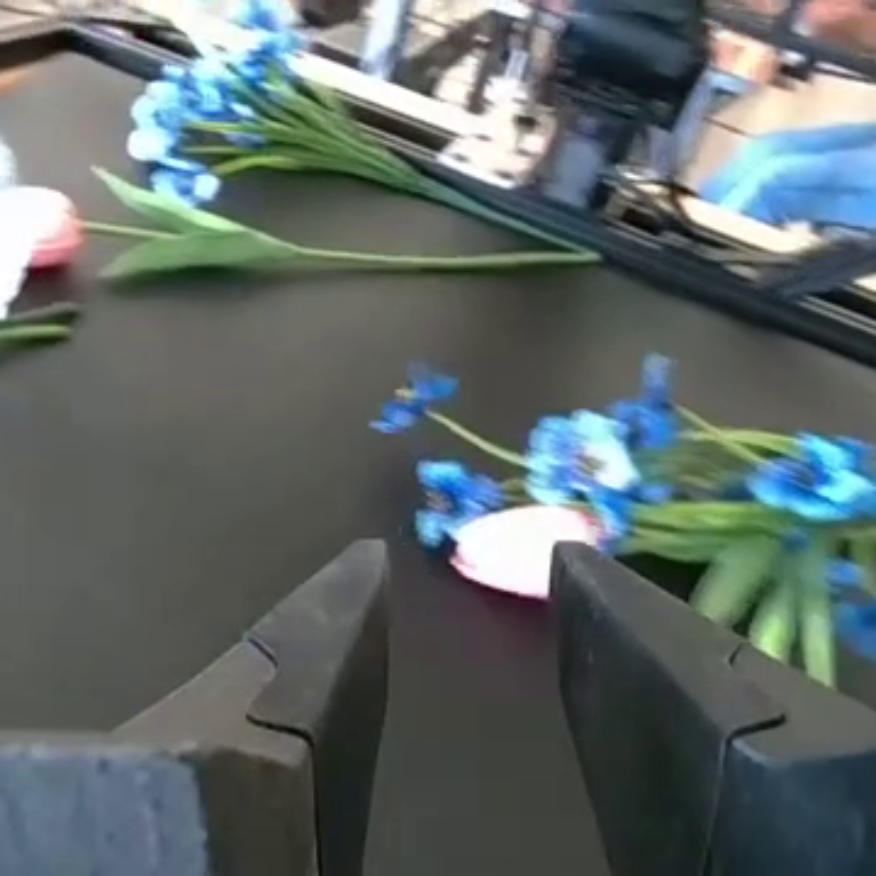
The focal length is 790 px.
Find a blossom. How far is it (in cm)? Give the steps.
Location: (458, 490)
Edges: (427, 503), (500, 503)
Apparent span = 500 - 427 = 73 px
Physical span ≈ 2.7 cm
Depth = focal length · physical span / apparent span = 790 · 2.7 / 73 = 29.2 cm
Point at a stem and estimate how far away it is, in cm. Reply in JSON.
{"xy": [468, 436], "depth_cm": 33.4}
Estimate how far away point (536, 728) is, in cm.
23.9
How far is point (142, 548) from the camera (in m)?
0.25
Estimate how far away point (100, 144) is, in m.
0.46
